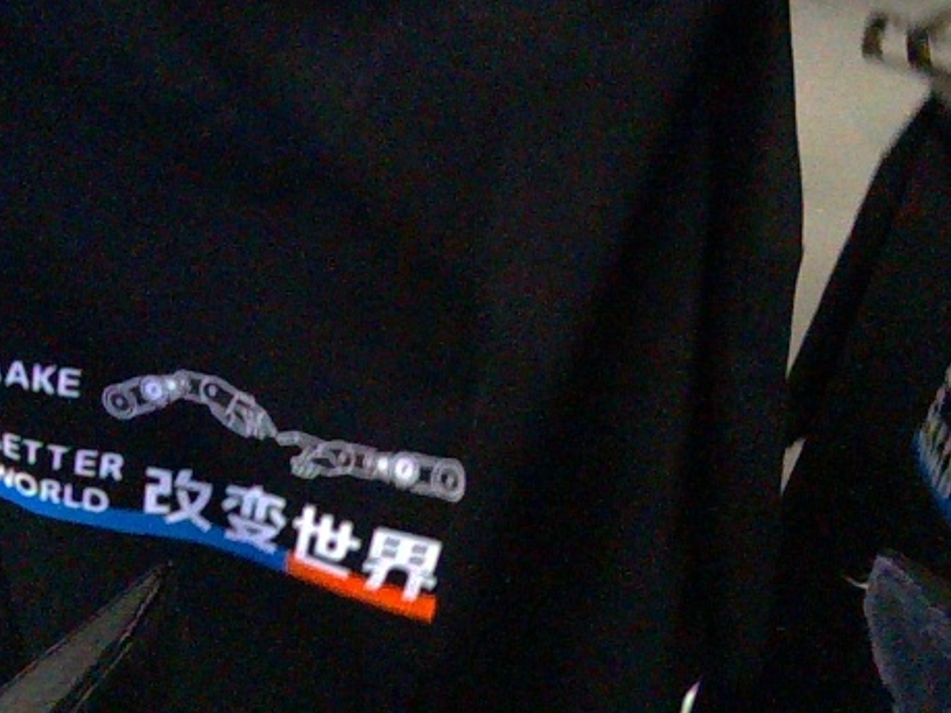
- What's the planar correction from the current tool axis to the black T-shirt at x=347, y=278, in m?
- It's 0.039 metres to the left and 0.036 metres down in the gripper's frame.
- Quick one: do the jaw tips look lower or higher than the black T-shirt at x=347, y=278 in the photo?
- The jaw tips are lower in the photo.
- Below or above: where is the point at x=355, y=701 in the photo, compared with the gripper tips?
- In the photo, the point at x=355, y=701 is below the gripper tips.
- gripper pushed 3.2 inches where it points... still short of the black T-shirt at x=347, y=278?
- Yes.
